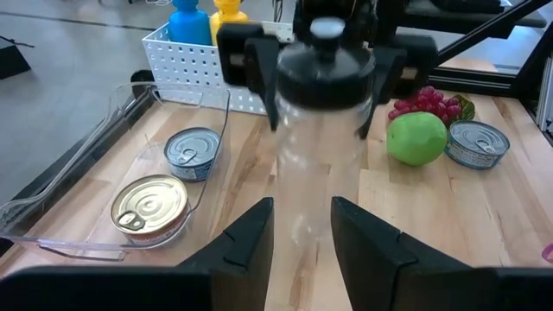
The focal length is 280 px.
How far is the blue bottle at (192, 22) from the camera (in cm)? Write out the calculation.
Real size ~ 7.3 cm
Edges: (168, 22), (208, 22)
Size in pixels = 208 - 168 = 40 px
Depth = focal length * real size / size in pixels = 280 * 7.3 / 40 = 51.1 cm
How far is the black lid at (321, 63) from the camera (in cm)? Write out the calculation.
Real size ~ 5.9 cm
Edges: (277, 63), (373, 63)
Size in pixels = 373 - 277 = 96 px
Depth = focal length * real size / size in pixels = 280 * 5.9 / 96 = 17.2 cm
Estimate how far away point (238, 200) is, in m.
0.385
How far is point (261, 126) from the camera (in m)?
0.503
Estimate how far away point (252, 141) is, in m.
0.474
